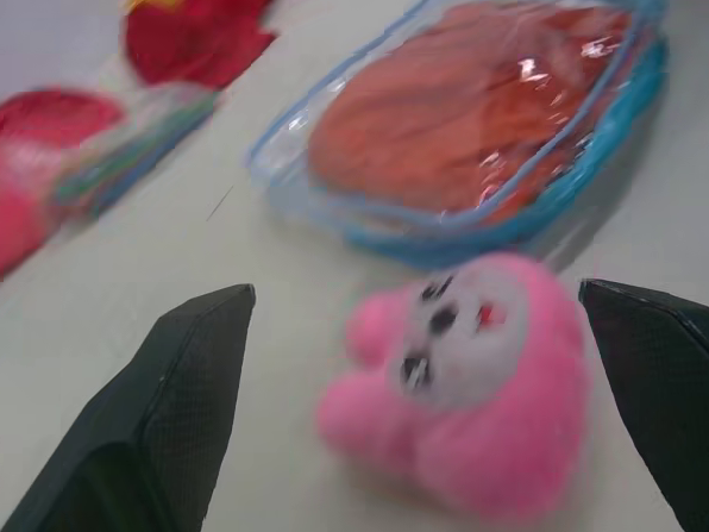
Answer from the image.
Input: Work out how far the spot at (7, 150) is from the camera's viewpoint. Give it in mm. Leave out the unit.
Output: 497
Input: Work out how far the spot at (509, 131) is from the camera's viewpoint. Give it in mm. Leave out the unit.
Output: 239
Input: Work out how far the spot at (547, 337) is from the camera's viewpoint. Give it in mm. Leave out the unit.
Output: 135
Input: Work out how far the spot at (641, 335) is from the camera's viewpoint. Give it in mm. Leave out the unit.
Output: 79
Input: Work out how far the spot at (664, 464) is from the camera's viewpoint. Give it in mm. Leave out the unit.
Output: 74
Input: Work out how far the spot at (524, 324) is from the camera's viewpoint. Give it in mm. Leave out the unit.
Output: 137
